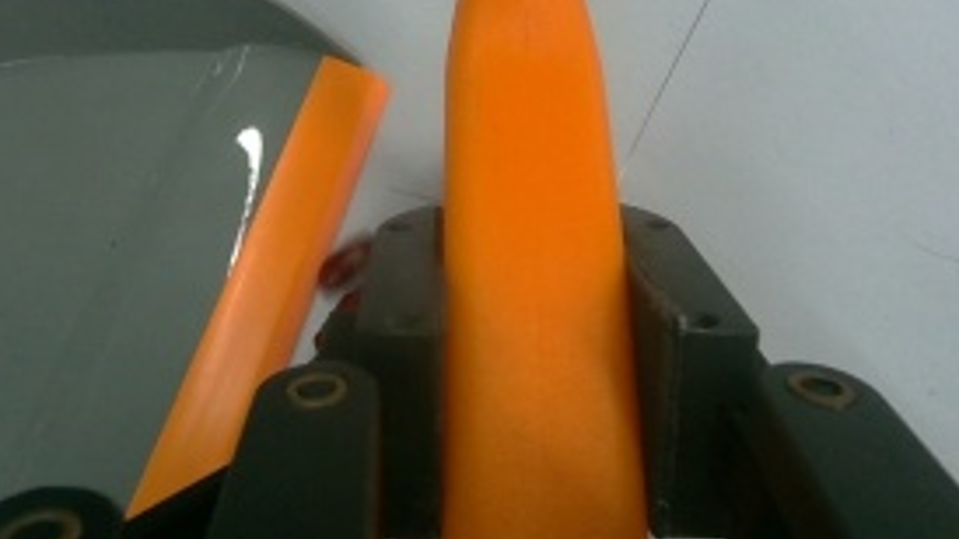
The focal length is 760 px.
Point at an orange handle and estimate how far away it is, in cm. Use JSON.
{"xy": [544, 491], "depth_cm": 7.8}
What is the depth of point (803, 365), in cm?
7.5
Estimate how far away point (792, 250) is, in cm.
16.7
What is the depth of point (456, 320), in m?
0.088
